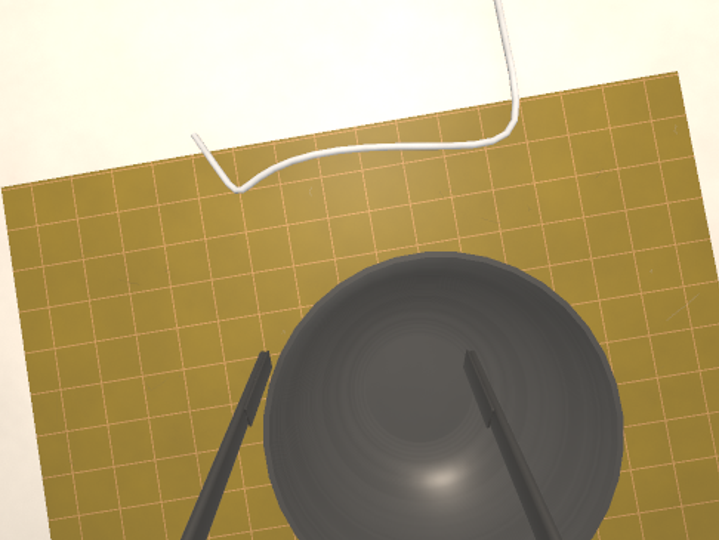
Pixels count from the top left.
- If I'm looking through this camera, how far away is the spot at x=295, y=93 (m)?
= 0.222
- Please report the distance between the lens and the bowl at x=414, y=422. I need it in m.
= 0.214
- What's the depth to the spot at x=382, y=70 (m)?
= 0.223
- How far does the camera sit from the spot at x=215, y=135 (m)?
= 0.221
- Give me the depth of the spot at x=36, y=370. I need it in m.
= 0.217
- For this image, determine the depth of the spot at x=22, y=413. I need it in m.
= 0.217
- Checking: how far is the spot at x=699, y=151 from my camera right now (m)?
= 0.224
